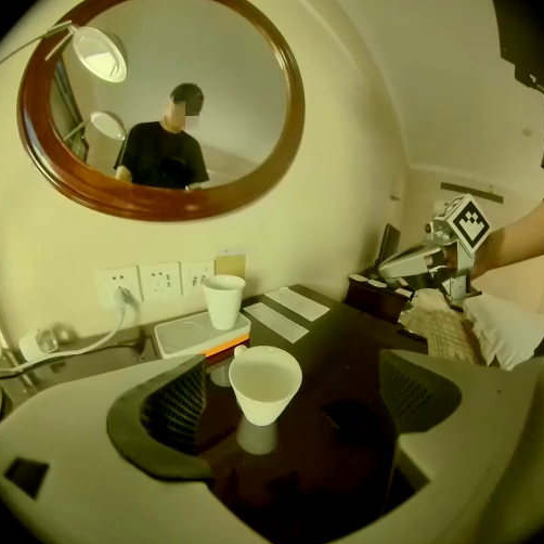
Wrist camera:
### 4in wide hole, the cup located at (218, 299) pass or not
Yes or no?
yes

### How far back from the lens is the cup located at (218, 299)? A rough figure will do.
roughly 11in

